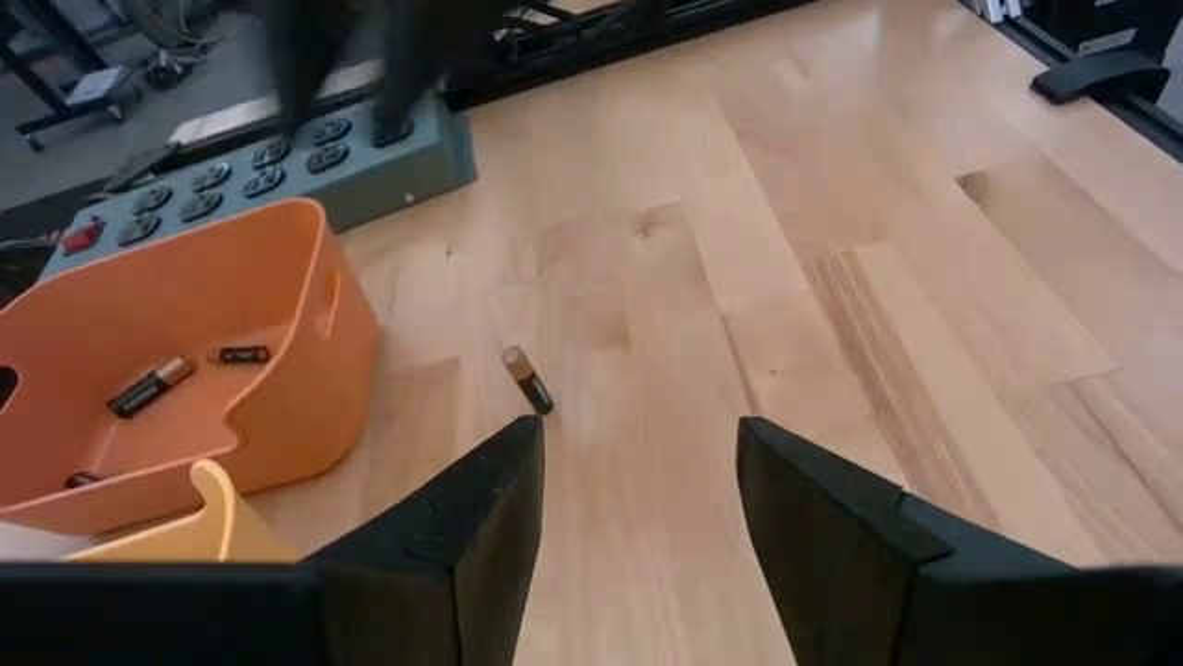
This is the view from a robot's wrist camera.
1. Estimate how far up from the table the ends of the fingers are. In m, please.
0.132 meters
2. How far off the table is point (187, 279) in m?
0.054 meters
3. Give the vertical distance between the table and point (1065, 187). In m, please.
0.000 meters
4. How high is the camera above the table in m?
0.228 meters
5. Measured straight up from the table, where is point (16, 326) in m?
0.071 meters
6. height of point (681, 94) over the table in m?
0.000 meters
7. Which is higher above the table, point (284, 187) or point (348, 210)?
Point (284, 187)
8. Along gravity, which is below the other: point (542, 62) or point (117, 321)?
Point (542, 62)
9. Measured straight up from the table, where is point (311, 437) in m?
0.030 meters
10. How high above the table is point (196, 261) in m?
0.063 meters
